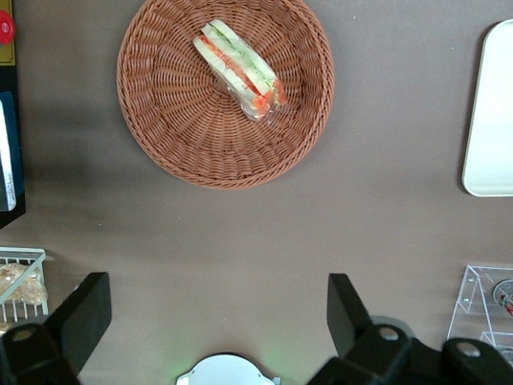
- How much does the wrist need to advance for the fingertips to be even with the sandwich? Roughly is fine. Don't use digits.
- thirty centimetres
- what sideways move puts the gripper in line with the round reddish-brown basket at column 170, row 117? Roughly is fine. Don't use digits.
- left: ten centimetres
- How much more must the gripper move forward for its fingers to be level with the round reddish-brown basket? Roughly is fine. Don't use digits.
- forty-one centimetres
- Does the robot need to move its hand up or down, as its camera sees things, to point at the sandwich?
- up
